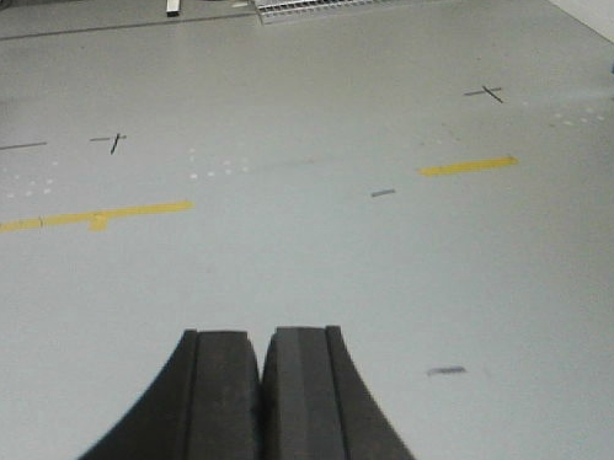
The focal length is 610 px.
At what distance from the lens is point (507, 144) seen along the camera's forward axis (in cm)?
189.6

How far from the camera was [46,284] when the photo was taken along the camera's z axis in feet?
4.801

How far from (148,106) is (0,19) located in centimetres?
153.6

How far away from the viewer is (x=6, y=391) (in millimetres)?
1212

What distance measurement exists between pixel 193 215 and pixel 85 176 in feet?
1.438

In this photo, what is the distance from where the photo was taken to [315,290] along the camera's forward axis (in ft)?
4.643

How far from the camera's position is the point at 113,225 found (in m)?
1.645

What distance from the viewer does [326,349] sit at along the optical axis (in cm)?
26.1

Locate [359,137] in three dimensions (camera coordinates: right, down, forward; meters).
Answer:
(0.169, -0.300, 1.969)

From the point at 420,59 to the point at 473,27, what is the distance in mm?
397

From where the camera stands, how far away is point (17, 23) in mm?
3050

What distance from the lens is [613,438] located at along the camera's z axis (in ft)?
3.639

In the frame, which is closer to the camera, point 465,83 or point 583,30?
point 465,83

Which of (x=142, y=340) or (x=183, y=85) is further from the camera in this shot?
(x=183, y=85)

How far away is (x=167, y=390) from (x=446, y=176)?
1.703m

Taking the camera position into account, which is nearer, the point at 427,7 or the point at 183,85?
the point at 183,85

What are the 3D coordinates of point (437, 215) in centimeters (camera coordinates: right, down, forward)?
(34.1, -3.8, 162.8)

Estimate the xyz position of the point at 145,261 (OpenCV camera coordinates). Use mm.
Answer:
(-410, 80, 1519)

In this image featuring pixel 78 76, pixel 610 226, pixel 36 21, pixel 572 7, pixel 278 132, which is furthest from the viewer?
pixel 36 21

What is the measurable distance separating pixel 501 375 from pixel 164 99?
1595 mm

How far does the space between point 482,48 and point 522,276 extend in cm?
135.1

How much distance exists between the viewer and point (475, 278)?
56.45 inches

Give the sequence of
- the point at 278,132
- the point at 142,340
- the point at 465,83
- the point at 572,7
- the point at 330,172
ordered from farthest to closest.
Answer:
the point at 572,7
the point at 465,83
the point at 278,132
the point at 330,172
the point at 142,340
